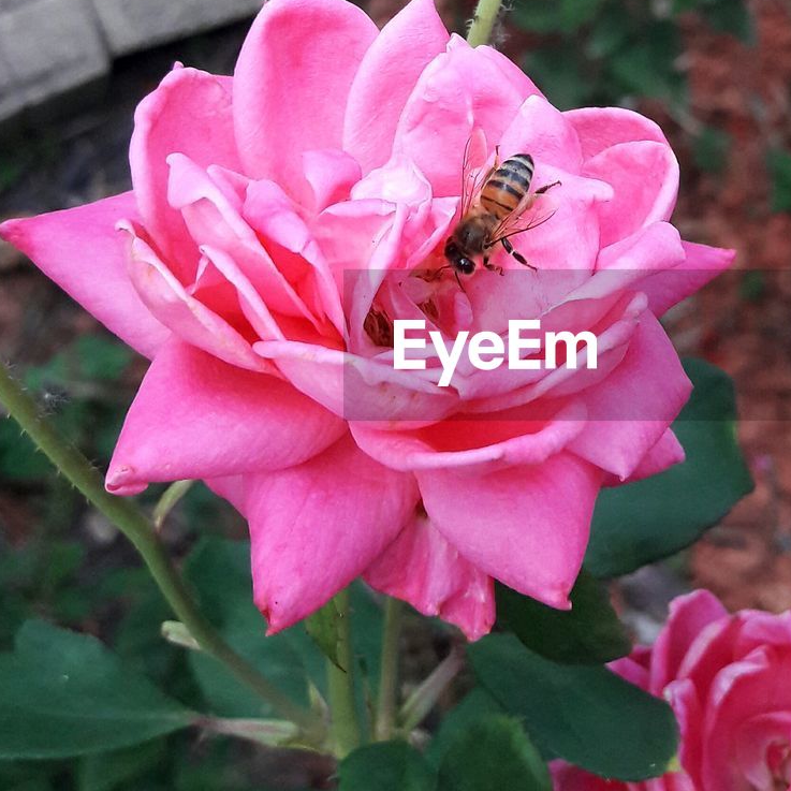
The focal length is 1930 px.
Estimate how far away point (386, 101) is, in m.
0.208
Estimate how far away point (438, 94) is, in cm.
20.2
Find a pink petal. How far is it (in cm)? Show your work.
Pixel: (213, 422)
Edges: (121, 433), (341, 422)
Size in pixels = √((341 - 121)² + (433 - 422)²) = 220 px
Actual size ≈ 2.2 cm
Distance from the camera = focal length × actual size / size in pixels = 1930 × 2.2 / 220 = 19.3 cm
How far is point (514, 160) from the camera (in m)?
0.202
